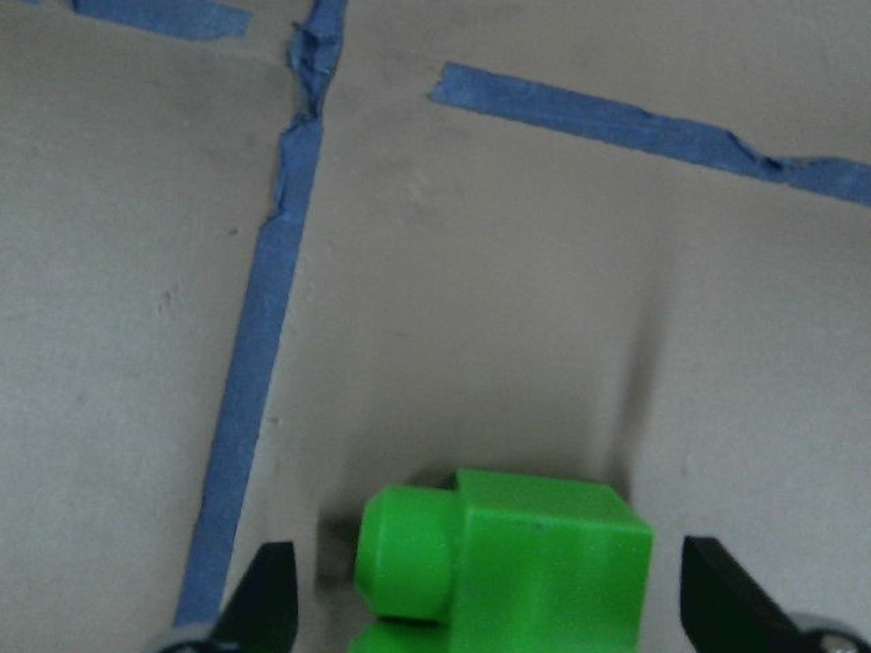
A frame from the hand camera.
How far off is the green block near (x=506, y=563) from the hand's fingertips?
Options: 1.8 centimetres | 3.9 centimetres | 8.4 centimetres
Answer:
3.9 centimetres
